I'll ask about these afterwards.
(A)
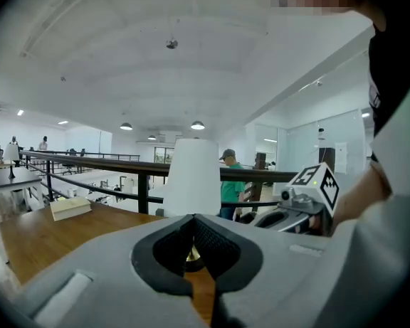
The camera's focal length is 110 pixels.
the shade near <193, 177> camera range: 0.8 feet
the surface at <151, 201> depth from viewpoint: 2.1 feet
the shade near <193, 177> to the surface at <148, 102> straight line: 17.0 feet
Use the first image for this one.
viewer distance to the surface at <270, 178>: 2.2 feet
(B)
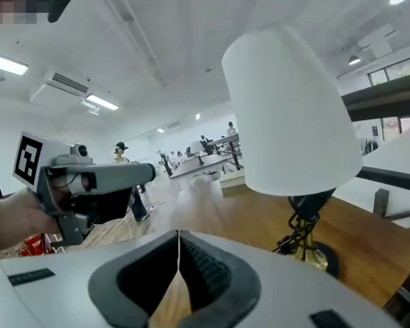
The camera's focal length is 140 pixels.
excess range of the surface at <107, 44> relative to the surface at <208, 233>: 4.1 feet
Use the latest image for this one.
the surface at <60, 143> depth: 0.4 feet
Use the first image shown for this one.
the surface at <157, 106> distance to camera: 14.1 feet
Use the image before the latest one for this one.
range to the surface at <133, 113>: 14.7 feet
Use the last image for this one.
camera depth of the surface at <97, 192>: 0.4 feet
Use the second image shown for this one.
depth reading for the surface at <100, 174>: 0.4 feet
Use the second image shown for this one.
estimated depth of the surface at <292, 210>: 1.4 feet
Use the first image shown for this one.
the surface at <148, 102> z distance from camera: 12.9 feet
